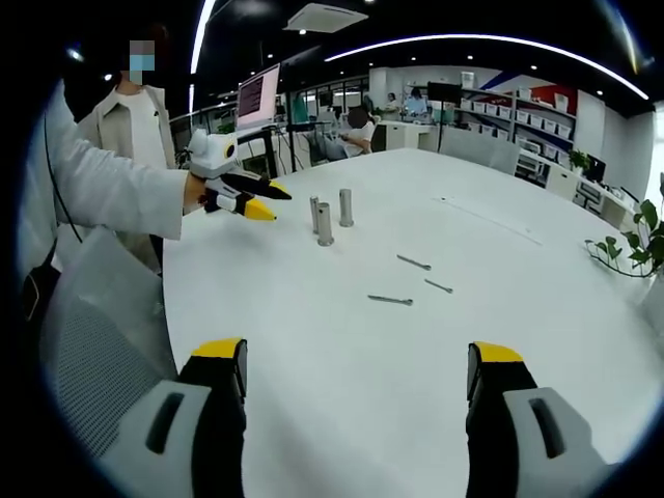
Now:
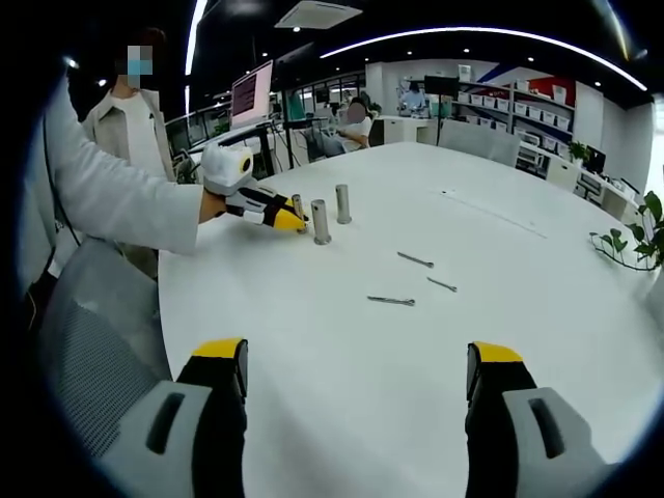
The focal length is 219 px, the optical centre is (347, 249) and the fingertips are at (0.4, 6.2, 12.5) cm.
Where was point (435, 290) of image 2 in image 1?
[432, 291]
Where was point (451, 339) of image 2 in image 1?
[447, 338]
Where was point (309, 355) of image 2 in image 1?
[311, 350]
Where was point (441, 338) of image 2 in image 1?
[438, 339]
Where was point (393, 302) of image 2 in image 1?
[392, 301]
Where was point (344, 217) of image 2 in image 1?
[347, 220]
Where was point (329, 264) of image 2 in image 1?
[331, 264]
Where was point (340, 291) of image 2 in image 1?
[342, 290]
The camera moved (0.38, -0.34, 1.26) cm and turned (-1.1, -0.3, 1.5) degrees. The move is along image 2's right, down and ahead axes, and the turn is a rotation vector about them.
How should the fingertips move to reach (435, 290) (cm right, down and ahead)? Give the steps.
Match in image 1: (432, 291)
Lens distortion: small
With the camera's turn undone = (432, 291) rotated by (1.1, 0.3, -1.5) degrees = (434, 284)
Parallax in y = 284 - 290 = -6 px, too small to triangulate
Depth ≈ 23.5 cm
Right of the camera ≈ 10.2 cm
Down from the camera ≈ 4.7 cm
Offset = (right, down, depth) - fingertips = (10.2, 4.7, 23.5) - (0.4, 6.2, 12.5) = (9.8, -1.5, 11.0) cm
Between the fingers? no
